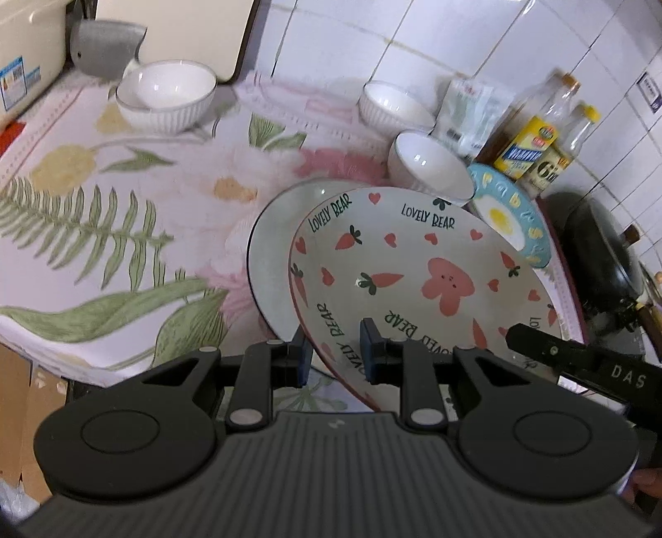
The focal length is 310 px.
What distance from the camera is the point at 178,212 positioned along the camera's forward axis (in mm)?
267

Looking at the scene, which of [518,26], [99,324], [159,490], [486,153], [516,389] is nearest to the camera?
[159,490]

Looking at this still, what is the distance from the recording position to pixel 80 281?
0.654ft

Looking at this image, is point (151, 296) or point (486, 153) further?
point (486, 153)

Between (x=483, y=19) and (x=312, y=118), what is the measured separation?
0.31 m

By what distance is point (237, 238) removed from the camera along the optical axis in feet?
0.91

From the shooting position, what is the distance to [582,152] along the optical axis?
0.49 metres

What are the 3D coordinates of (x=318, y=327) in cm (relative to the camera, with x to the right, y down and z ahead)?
(-0.8, 3.5, 15.0)

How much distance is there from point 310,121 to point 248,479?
1.403ft

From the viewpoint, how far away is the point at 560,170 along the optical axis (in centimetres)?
46.7

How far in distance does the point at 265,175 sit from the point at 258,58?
240 millimetres

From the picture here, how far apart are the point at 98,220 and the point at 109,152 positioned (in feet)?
0.32

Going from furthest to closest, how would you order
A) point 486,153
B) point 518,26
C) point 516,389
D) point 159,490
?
point 486,153, point 518,26, point 516,389, point 159,490

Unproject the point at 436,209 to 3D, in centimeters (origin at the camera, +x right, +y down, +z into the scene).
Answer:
(8.5, -4.0, 24.8)

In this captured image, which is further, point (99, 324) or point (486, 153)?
point (486, 153)

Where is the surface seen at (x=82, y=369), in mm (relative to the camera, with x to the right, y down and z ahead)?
(-203, 91, 175)

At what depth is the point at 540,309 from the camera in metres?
0.20

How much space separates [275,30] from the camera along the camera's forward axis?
1.200 ft

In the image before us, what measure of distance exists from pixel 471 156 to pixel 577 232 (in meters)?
0.29

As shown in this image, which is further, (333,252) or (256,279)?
(256,279)

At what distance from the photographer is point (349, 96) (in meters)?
0.47

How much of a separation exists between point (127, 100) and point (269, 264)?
0.26m

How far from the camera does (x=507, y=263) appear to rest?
22.8cm
